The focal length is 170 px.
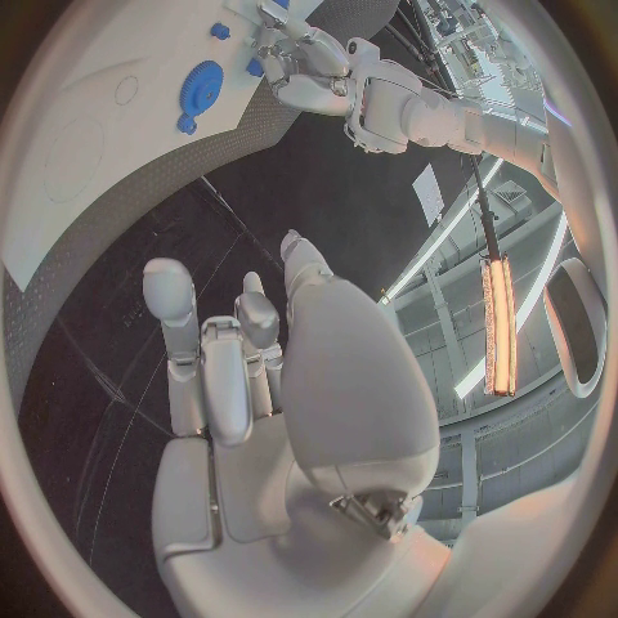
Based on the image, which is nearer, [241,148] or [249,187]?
[241,148]

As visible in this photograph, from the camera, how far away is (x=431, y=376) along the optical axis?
7.015 feet

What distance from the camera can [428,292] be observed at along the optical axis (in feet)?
8.381

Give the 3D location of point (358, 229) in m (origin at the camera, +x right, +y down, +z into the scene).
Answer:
(0.344, -0.394, 1.011)

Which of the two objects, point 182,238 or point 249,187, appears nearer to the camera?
point 182,238

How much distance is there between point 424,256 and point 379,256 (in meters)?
1.558

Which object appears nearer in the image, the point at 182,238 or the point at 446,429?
the point at 182,238

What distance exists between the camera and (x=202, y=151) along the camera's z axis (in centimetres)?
23.5

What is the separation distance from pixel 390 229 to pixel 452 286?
204.8 cm

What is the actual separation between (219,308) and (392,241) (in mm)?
1100

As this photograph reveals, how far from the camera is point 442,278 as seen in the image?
7.282 feet

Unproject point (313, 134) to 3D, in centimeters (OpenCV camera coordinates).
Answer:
(5.3, -74.4, 74.8)

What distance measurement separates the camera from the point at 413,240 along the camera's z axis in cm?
106.9

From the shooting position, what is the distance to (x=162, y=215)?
0.542 m

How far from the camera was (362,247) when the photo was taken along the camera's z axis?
1.066m

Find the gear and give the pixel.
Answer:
(198,86)

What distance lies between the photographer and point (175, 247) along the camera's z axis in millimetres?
606

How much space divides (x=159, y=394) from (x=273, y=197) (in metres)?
0.934
